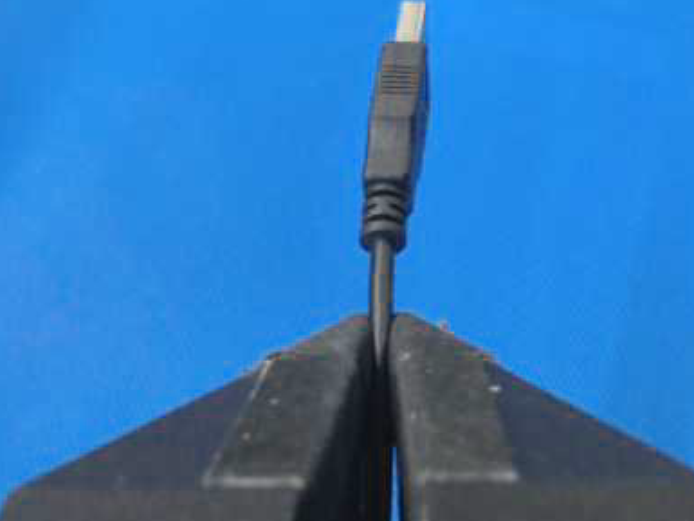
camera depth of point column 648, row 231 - 26.6 cm
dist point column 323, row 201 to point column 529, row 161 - 5.0 cm
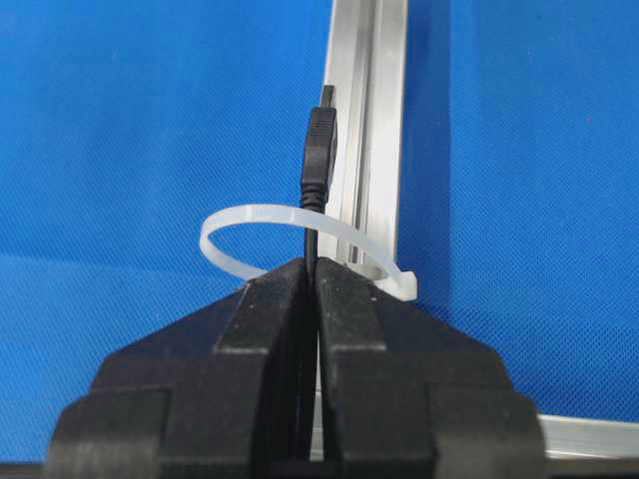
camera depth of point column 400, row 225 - 24.1 cm
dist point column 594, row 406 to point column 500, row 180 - 8.9 cm
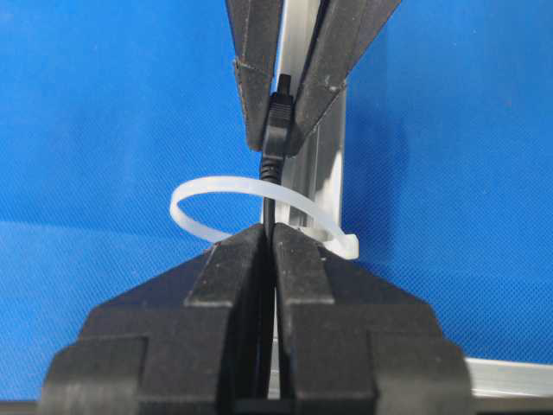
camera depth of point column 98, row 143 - 25.1 cm
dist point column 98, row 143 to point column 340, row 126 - 10.9 cm
